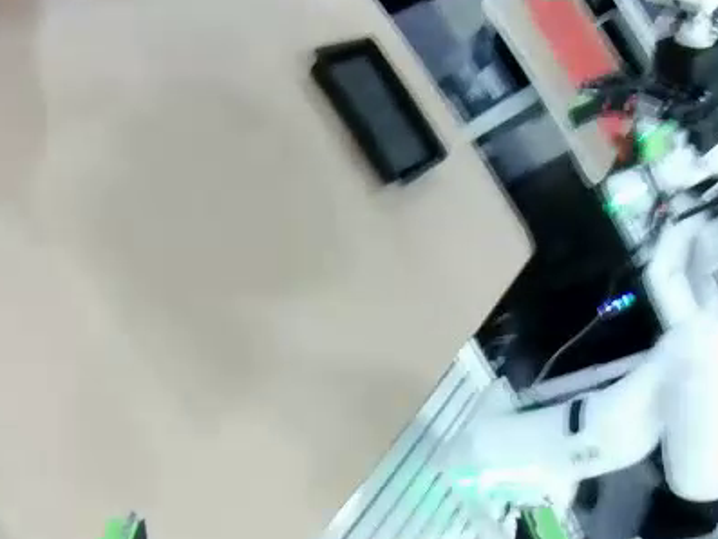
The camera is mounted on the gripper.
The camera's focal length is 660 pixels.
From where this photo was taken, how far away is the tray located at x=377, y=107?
Around 80.2 centimetres.
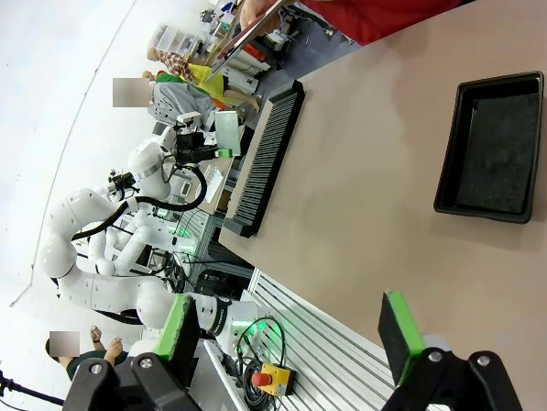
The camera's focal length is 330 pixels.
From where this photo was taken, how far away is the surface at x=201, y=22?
Around 469.2 centimetres.
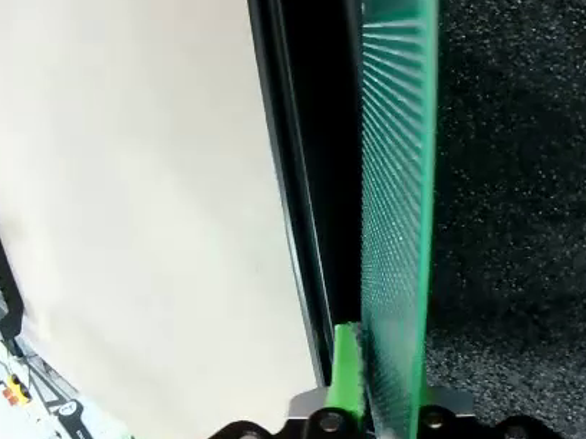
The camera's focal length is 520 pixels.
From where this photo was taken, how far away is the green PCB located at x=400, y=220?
Around 10.4 centimetres.
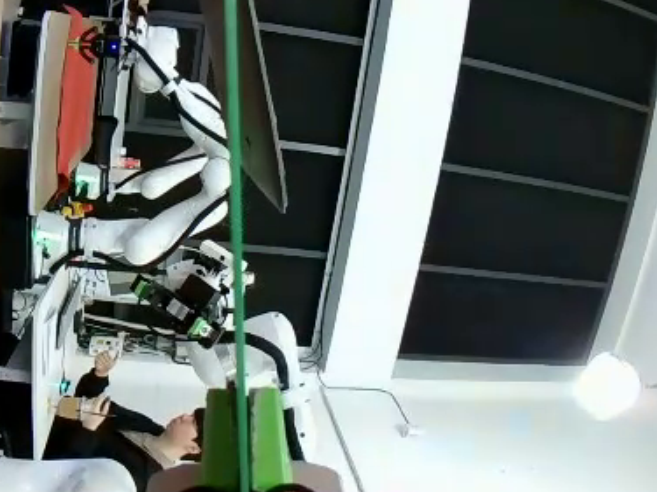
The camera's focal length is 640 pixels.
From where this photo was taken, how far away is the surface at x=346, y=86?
Around 467.2 centimetres.
